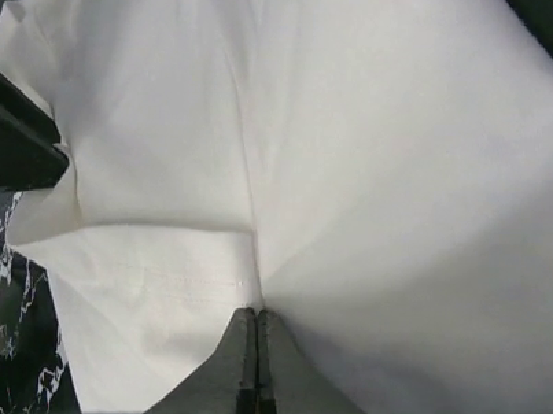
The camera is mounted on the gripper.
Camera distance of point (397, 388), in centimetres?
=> 12
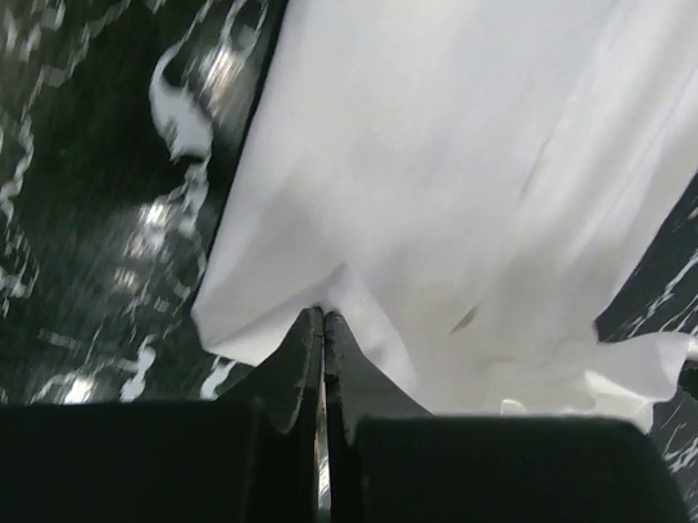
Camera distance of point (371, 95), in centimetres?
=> 18
